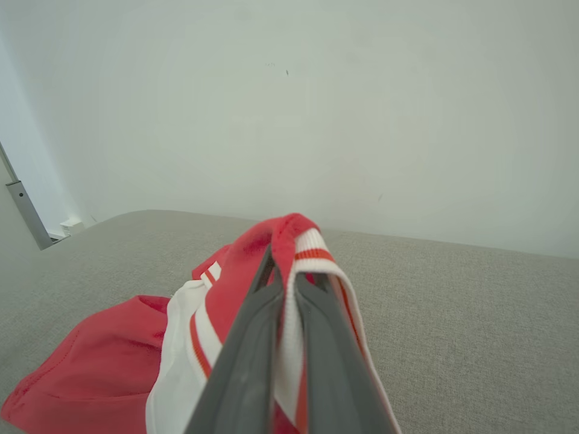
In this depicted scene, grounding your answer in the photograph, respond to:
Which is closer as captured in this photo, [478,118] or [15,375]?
[15,375]

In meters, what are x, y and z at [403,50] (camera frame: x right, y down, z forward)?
(0.188, -0.274, 0.486)

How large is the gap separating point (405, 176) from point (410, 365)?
0.41 metres

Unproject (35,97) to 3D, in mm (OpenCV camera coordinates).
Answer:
(-834, -391, 979)

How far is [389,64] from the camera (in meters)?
0.50

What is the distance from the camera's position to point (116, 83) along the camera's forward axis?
794mm

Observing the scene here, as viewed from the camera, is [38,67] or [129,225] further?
[38,67]

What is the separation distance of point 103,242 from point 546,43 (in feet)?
2.49

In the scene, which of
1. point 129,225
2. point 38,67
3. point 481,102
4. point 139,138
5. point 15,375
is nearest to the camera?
point 15,375

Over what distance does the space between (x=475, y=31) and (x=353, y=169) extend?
284mm

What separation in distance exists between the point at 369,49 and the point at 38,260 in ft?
2.18

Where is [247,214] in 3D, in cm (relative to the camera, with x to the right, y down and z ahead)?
(-10.8, -0.5, 75.7)

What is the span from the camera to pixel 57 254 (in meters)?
0.50

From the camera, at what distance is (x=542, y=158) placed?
0.45 metres

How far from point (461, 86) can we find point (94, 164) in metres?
1.04

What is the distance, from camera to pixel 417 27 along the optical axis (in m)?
0.47

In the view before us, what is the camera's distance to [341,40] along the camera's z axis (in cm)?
52.3

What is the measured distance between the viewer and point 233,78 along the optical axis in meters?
0.64

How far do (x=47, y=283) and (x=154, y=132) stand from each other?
19.96 inches

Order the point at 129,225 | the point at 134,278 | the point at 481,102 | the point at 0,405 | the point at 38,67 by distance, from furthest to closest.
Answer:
the point at 38,67 → the point at 129,225 → the point at 481,102 → the point at 134,278 → the point at 0,405

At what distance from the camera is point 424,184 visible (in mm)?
542

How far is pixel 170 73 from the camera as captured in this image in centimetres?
70.8
